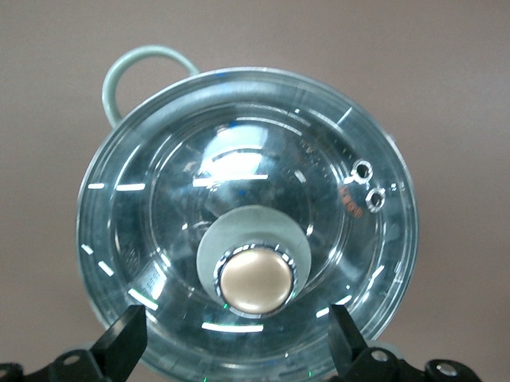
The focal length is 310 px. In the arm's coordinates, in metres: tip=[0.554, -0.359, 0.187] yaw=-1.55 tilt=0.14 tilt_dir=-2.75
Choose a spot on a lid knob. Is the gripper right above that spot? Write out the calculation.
Lid knob: pixel (256, 280)
Where the gripper would land: (238, 309)
Error right in the picture ≈ 0.009 m
Error up in the picture ≈ 0.017 m
Picture right, in the arm's axes = (cos(yaw), sin(yaw)) = (cos(-1.55), sin(-1.55)) = (0.021, -1.000)
Picture up, in the arm's axes = (-sin(yaw), cos(yaw)) = (1.000, 0.021)
Move = error right * picture right + error up * picture up = 0.009 * (0.021, -1.000) + 0.017 * (1.000, 0.021) = (0.017, -0.009) m
Goal = tip + move = (0.554, -0.359) + (0.017, -0.009) = (0.571, -0.368) m
Distance to move = sqrt(0.017^2 + (-0.009)^2) = 0.019 m
Lined up (within 0.02 m)? 0.019 < 0.02, so yes
